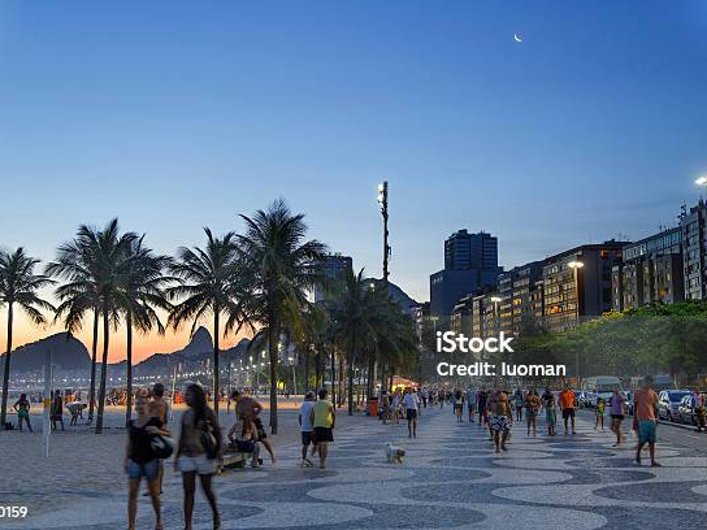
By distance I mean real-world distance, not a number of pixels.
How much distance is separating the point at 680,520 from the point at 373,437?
21.6 m

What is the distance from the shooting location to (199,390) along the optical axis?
10640mm

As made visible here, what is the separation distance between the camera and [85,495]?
14621 millimetres

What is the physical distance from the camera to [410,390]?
3029 centimetres

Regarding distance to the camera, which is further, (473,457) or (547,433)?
(547,433)

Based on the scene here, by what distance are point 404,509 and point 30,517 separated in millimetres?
5050

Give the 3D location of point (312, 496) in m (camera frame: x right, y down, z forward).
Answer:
(-0.64, 3.62, 14.00)

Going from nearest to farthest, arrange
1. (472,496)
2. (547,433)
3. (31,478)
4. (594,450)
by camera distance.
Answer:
1. (472,496)
2. (31,478)
3. (594,450)
4. (547,433)

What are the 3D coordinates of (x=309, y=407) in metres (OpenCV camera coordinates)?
(-0.99, 3.23, 20.37)

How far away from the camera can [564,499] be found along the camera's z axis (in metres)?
13.4

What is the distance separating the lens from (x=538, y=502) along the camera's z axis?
518 inches

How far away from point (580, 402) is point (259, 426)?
59.2 meters

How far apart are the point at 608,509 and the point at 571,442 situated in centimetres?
1638

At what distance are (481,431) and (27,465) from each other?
19620 millimetres

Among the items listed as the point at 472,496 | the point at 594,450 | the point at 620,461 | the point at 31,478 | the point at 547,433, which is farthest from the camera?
the point at 547,433

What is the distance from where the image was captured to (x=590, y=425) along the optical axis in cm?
4183

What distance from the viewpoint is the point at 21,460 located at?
22136 mm

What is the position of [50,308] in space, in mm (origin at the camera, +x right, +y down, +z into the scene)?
(-13361, 1918, 39442)

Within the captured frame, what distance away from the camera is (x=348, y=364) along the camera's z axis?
55.8m

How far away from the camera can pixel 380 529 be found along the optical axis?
10642 mm

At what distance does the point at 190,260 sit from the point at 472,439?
1604cm

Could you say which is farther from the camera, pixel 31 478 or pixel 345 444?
pixel 345 444

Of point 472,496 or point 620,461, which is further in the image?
point 620,461
